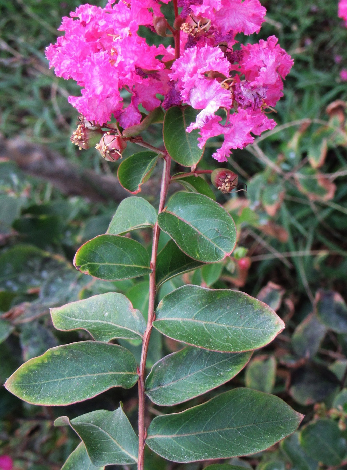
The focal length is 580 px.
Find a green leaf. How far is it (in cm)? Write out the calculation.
Pixel: (223, 427)
Edge pixels: (146, 441), (299, 413)
Size in the image = sqrt((299 - 146)**2 + (441 - 413)**2) = 156 px
Real size ~ 5.7 cm
Depth = focal length * real size / size in the image = 580 * 5.7 / 156 = 21.2 cm
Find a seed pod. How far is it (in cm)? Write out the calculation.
Pixel: (111, 146)
Edge pixels: (107, 132), (115, 161)
Size in the image = sqrt((115 - 107)**2 + (161 - 132)**2) = 30 px
Real size ~ 1.1 cm
Depth = focal length * real size / size in the image = 580 * 1.1 / 30 = 21.3 cm
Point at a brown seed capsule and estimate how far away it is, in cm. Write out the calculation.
Pixel: (85, 137)
Edge pixels: (70, 138), (102, 134)
Size in the image = sqrt((102 - 70)**2 + (138 - 134)**2) = 32 px
Real size ~ 1.2 cm
Depth = focal length * real size / size in the image = 580 * 1.2 / 32 = 21.8 cm
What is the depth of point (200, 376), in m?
0.211
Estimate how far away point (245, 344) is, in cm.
19.5
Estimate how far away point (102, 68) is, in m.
0.199
